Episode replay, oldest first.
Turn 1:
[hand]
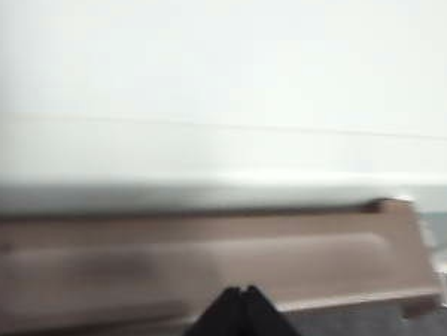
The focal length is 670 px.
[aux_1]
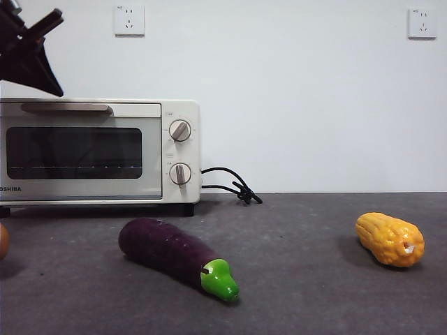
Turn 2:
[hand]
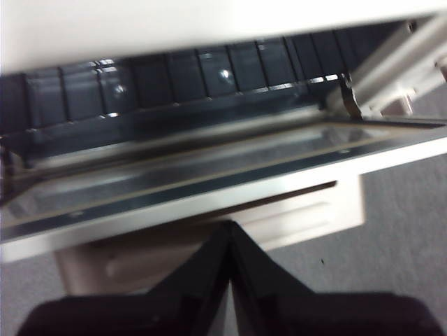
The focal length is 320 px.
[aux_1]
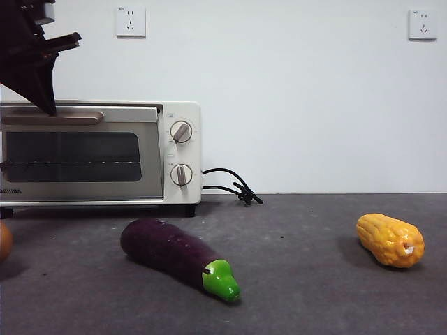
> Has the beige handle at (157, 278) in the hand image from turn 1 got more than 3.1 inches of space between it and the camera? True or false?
true
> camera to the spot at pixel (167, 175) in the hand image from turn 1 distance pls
~5.5 inches
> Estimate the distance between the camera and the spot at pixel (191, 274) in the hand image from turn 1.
~5.7 inches
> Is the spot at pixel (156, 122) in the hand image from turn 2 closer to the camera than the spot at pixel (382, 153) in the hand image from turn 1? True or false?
false
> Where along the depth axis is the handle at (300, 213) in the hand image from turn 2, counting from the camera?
~6.2 inches
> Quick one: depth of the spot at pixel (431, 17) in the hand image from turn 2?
~6.4 inches
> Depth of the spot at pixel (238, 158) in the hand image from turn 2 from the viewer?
~8.1 inches
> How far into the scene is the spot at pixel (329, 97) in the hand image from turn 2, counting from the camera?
~11.0 inches
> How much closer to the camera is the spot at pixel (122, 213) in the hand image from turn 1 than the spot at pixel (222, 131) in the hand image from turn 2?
4.4 inches
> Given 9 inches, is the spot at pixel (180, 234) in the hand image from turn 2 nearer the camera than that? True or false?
true
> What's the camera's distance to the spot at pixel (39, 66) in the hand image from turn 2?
~3.9 inches
